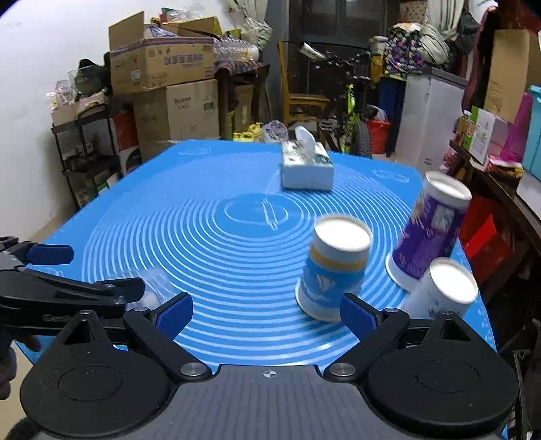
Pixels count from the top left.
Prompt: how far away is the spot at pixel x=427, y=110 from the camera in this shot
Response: 1100 mm

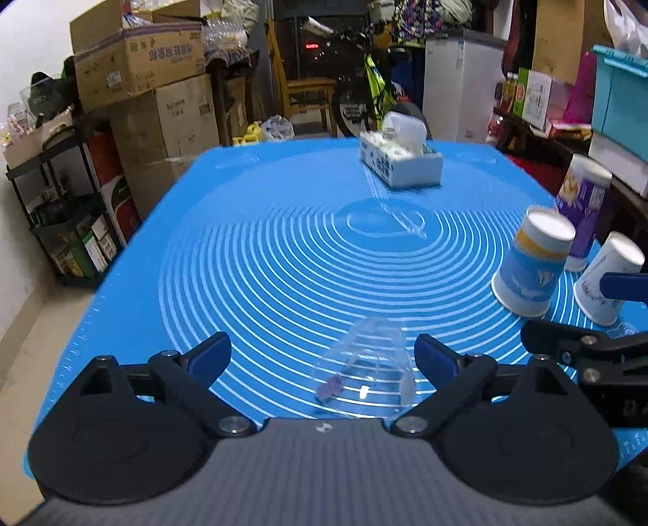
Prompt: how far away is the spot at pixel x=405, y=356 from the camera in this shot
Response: 221 mm

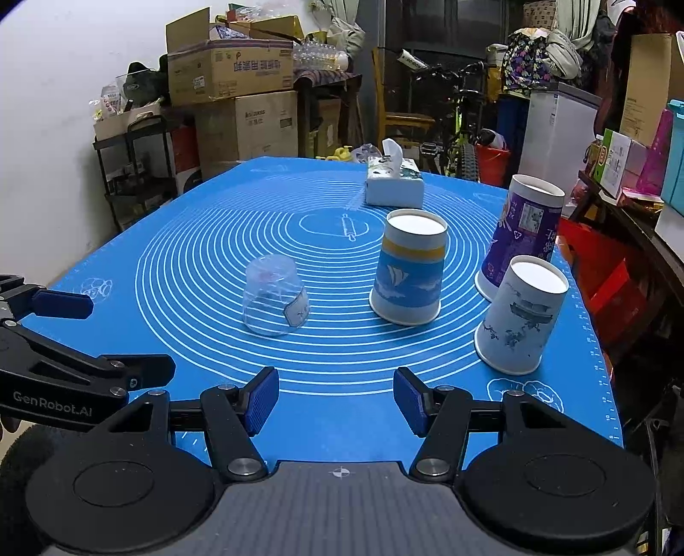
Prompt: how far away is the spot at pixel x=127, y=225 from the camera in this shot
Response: 1195 mm

